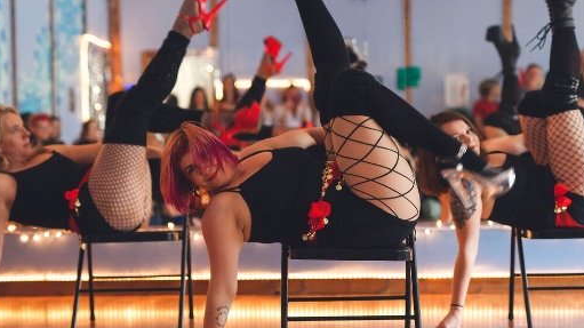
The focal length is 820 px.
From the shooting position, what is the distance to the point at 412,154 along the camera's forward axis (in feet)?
16.6

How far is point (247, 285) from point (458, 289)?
1428 mm

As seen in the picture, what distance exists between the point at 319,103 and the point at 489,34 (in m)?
2.69

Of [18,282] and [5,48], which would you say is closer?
[18,282]

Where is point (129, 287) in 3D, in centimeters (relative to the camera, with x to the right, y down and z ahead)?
(-91, 69, 462)

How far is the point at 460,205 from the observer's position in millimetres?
3354

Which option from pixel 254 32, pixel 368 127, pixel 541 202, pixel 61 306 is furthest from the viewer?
pixel 254 32

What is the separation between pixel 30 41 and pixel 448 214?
3.37 m

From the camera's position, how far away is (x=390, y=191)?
260 centimetres

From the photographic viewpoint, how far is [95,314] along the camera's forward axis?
13.4 ft

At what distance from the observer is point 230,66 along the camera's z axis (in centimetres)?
513

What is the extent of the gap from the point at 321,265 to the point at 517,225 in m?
1.28

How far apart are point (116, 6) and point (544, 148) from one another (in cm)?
371

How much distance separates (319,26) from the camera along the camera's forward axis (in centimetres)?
269

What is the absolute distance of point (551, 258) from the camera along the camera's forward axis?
4420 mm

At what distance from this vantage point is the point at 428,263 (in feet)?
14.7

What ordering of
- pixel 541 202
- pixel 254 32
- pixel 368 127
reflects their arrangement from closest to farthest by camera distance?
pixel 368 127, pixel 541 202, pixel 254 32

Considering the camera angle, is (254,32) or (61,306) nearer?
(61,306)

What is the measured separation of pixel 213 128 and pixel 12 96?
1.68 metres

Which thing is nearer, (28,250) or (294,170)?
(294,170)

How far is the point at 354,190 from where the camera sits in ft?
8.61

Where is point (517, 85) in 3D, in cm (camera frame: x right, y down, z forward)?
(137, -48, 501)

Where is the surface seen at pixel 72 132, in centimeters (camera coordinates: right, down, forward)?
(-161, -24, 601)
